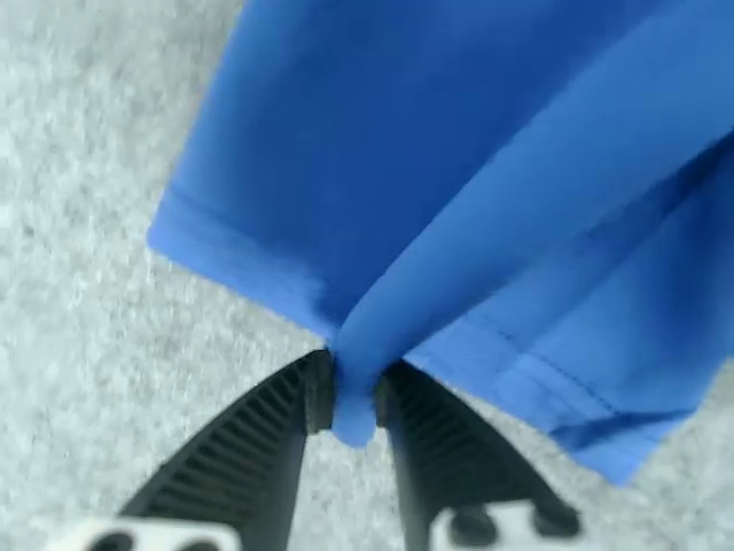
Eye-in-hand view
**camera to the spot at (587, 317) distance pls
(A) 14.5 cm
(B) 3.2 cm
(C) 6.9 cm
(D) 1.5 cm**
(A) 14.5 cm

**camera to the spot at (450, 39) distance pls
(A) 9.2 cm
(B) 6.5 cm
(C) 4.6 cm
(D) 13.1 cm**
(D) 13.1 cm

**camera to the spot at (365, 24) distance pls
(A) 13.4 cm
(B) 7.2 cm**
(A) 13.4 cm

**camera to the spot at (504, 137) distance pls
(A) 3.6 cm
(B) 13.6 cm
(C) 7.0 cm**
(B) 13.6 cm

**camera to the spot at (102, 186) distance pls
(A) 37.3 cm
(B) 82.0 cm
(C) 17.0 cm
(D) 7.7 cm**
(C) 17.0 cm

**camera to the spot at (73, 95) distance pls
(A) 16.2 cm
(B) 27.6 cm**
(A) 16.2 cm

